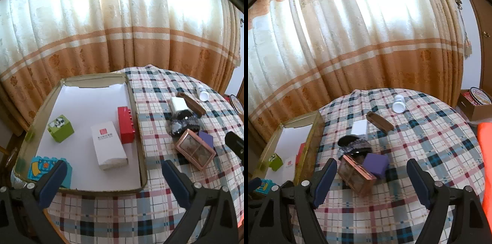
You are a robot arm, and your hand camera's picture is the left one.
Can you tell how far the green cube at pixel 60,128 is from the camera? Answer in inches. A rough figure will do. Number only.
7
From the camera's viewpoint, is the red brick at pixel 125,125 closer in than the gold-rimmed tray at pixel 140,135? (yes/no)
No.
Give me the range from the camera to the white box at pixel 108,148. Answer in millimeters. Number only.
161
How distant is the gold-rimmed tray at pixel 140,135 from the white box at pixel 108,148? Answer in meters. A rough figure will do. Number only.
0.05
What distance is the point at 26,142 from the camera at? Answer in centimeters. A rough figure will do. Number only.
15
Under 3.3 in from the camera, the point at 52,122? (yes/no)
No.
